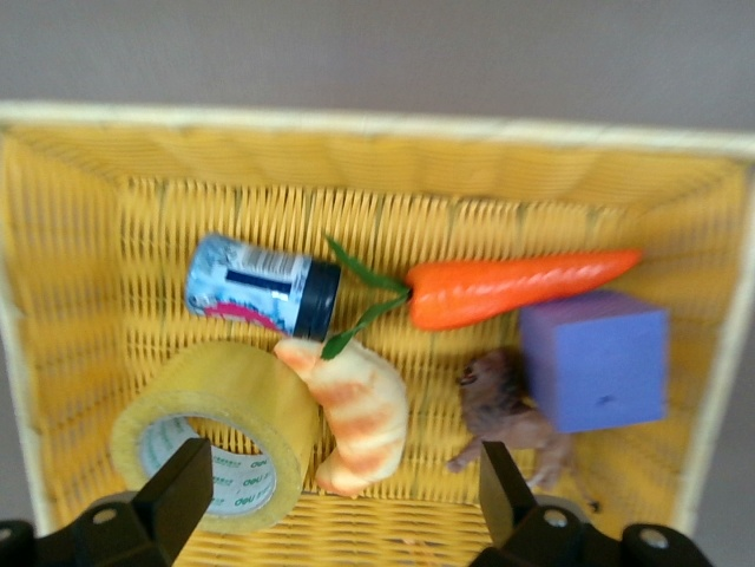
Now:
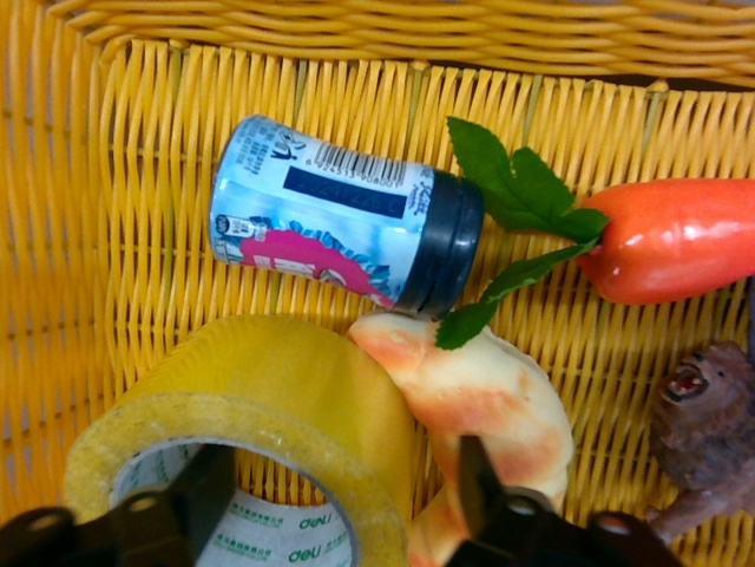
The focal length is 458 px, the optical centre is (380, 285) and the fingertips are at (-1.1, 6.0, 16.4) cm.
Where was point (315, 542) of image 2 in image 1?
[259, 474]
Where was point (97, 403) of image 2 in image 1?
[119, 394]
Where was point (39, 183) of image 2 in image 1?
[81, 265]
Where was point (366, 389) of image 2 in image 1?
[280, 384]
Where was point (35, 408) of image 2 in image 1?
[84, 399]
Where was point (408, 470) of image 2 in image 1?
[309, 430]
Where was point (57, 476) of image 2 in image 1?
[98, 440]
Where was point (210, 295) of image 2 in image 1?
[189, 326]
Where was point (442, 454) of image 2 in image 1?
[329, 419]
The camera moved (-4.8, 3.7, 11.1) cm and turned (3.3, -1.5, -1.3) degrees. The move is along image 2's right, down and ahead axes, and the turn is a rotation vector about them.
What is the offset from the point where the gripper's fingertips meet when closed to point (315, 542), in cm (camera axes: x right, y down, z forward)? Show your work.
Match in image 1: (259, 474)
Lens distortion: small
Corrected for the turn = (259, 474) rotated by (-3.3, 1.5, 1.3) degrees = (264, 501)
Parallax in x = 264 - 315 = -51 px
Pixels from centre = 264 - 380 = -116 px
Depth = (focal length * move right - pixels from centre * move ahead) / parallax = (458 * (-4.8) - (-116) * 11.1) / (-51) = (-2198.4 - (-1287.6)) / (-51) = -910.8 / (-51) = 17.9 cm
Right of the camera = (x - centre x) * depth / focal length = (315 - 380) * 17.9 / 458 = -2.5 cm
Down from the camera = (y - centre y) * depth / focal length = (542 - 285) * 17.9 / 458 = 10.0 cm
Offset = (right, down, depth) - fingertips = (-2.5, 10.0, 17.9) - (-1.1, 6.0, 16.4) = (-1.4, 4.0, 1.5) cm
Between the fingers? no
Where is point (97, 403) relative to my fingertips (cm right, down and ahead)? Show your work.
Match in image 1: (119, 394)
Lens distortion: small
Corrected for the turn = (119, 394) rotated by (-3.3, 1.5, 1.3) degrees = (128, 415)
Parallax in x = 128 - 97 = 31 px
Pixels from centre = 128 - 380 = -252 px
Depth = (focal length * move right - pixels from centre * move ahead) / parallax = (458 * (-4.8) - (-252) * 11.1) / 31 = (-2198.4 - (-2797.2)) / 31 = 598.8 / 31 = 19.3 cm
Right of the camera ~ -12.0 cm
Down from the camera ~ 5.1 cm
Offset = (right, down, depth) - fingertips = (-12.0, 5.1, 19.3) - (-1.1, 6.0, 16.4) = (-10.9, -0.9, 2.9) cm
Between the fingers? no
